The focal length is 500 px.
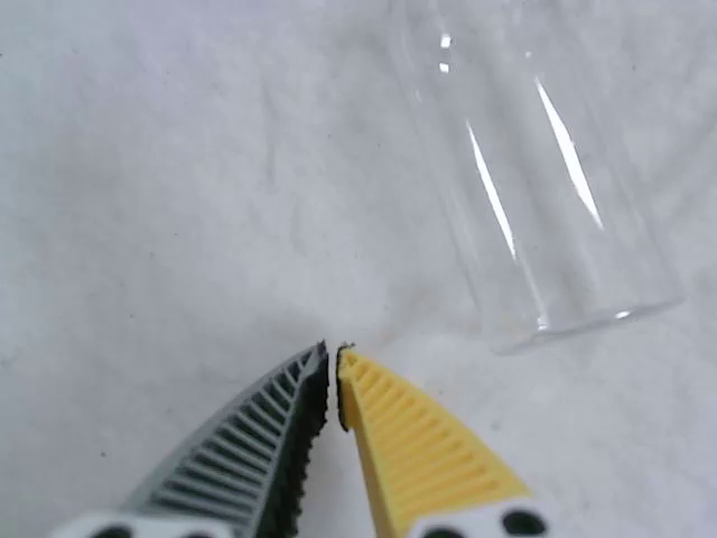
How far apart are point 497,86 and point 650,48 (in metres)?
0.041

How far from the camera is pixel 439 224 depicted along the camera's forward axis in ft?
0.459

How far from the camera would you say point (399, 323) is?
13.9 centimetres

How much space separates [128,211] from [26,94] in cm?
5.0

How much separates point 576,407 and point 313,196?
9.0 cm

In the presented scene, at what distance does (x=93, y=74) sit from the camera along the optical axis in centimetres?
15.9

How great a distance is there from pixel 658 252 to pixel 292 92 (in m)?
0.109

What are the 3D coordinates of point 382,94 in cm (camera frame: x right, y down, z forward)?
(0.7, -5.1, 14.6)

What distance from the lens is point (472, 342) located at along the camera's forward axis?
0.134 meters

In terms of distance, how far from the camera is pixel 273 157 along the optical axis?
0.148m

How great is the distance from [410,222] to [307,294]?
35 mm

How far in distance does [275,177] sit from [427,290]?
0.181 feet

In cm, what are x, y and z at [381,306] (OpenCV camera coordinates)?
(0.6, 1.0, 14.0)

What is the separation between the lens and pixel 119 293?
151 mm

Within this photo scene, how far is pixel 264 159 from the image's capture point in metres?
0.149

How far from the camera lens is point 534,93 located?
0.138 metres

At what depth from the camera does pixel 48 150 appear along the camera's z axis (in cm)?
15.7

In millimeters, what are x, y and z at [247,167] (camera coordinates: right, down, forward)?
(-33, -31, 149)
